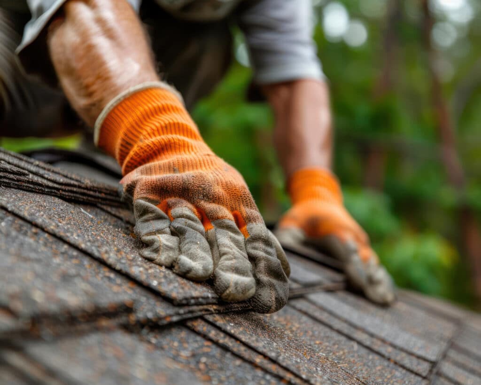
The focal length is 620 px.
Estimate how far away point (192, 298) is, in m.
0.408
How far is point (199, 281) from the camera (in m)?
0.439
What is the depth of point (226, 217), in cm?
48.0
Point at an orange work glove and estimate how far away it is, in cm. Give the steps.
Pixel: (192, 200)
Opposite edges: (117, 98), (273, 310)
Apparent span = sqrt((273 - 117)^2 + (310 - 98)^2) = 263 px
Real span: about 20.5 cm
Depth = focal length * real span / apparent span = 620 * 20.5 / 263 = 48.3 cm
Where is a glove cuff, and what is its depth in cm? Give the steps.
Pixel: (146, 127)
Opposite edges: (96, 128), (196, 126)
Apparent span = sqrt((196 - 96)^2 + (128 - 126)^2) = 100 px
Real span: about 8.7 cm
Depth = focal length * real span / apparent span = 620 * 8.7 / 100 = 53.9 cm
